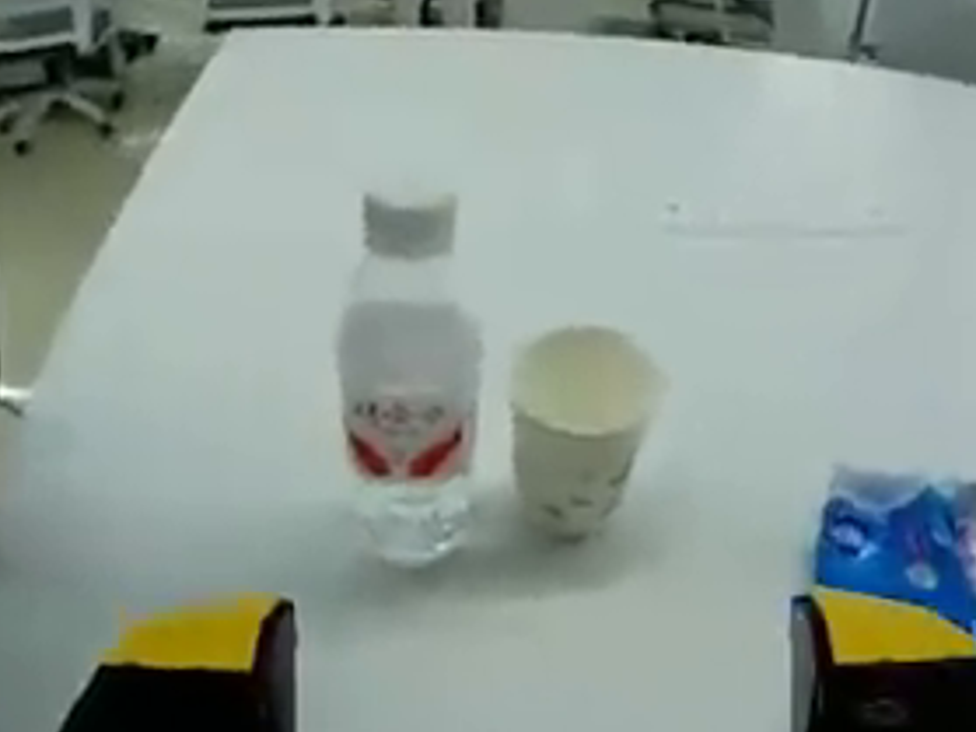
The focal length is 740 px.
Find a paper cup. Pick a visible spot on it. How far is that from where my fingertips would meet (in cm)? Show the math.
Where the fingertips would meet: at (528, 566), depth: about 12.4 cm
Paper cup: at (582, 429), depth: about 29.4 cm
Forward = object depth - fingertip depth = 29.4 - 12.4 = 17.0 cm
Right of the fingertips: about 1.9 cm
Down from the fingertips: about 0.9 cm
Total distance = sqrt(forward^2 + right^2 + down^2) = sqrt(17.0^2 + 1.9^2 + 0.9^2) = 17.1 cm
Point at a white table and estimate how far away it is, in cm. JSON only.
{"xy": [869, 197], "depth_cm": 73.3}
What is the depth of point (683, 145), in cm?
77.8
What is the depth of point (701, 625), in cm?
30.5
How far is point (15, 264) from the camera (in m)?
1.719
